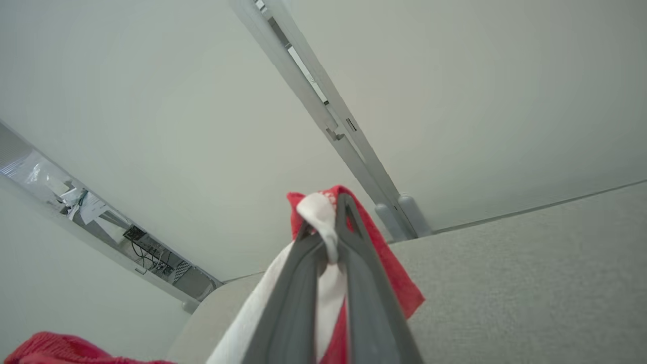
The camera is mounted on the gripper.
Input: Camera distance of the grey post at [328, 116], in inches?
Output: 22.9 in
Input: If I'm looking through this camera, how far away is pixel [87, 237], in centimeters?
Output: 78.3 cm
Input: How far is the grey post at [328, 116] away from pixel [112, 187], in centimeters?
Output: 94.8 cm
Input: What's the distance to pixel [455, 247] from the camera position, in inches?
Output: 14.5 in
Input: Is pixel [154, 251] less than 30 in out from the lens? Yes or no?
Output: no
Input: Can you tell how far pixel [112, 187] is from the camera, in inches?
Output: 38.1 in
